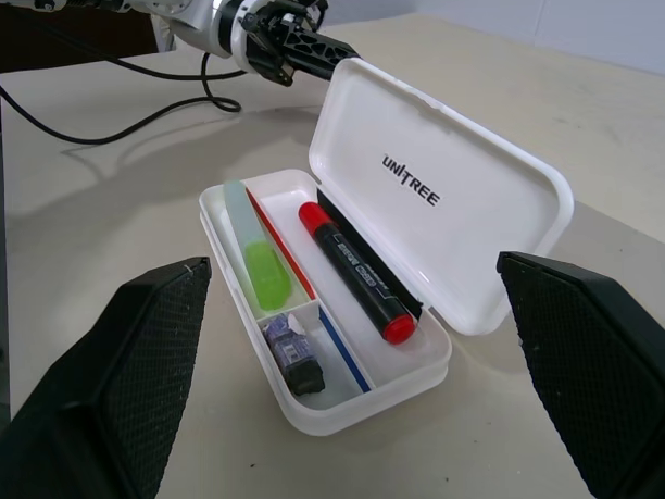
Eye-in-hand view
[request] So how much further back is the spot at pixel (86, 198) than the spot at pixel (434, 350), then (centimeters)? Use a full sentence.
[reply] The spot at pixel (86, 198) is farther from the camera than the spot at pixel (434, 350) by 11.4 cm.
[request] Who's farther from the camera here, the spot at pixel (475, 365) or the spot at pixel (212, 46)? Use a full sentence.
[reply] Between the spot at pixel (475, 365) and the spot at pixel (212, 46), the object deeper in the scene is the spot at pixel (212, 46).
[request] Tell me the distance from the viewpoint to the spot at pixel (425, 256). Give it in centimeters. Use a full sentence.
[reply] The spot at pixel (425, 256) appears at a camera distance of 24.1 cm.
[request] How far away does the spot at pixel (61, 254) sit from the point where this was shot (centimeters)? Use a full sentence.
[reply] The z-distance from the camera to the spot at pixel (61, 254) is 28.2 cm.
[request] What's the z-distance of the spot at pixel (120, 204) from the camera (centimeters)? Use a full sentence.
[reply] The estimated depth of the spot at pixel (120, 204) from the camera is 33.1 cm.
